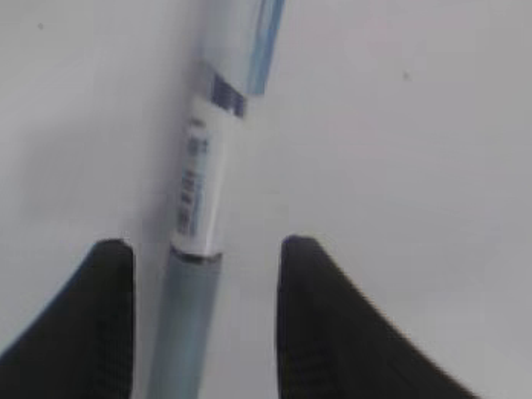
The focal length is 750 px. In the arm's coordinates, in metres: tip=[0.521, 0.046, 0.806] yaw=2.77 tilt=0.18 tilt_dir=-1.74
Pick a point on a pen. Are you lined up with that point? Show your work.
Pen: pixel (207, 211)
Spot straight below the gripper: (209, 214)
Gap right in the image ≈ -0.001 m
Gap up in the image ≈ 0.001 m
Image right, in the arm's axes = (cos(yaw), sin(yaw)) = (cos(2.77), sin(2.77)) = (-0.932, 0.363)
Image up, in the arm's axes = (-sin(yaw), cos(yaw)) = (-0.363, -0.932)
Move = gap right × image right + gap up × image up = -0.001 × (-0.932, 0.363) + 0.001 × (-0.363, -0.932) = (0.001, -0.001) m
Goal = tip + move = (0.521, 0.046) + (0.001, -0.001) = (0.522, 0.045) m
Length of the move = √(0.001² + (-0.001)²) = 0.001 m
Lined up (within 0.02 m)? 0.001 < 0.02, so yes
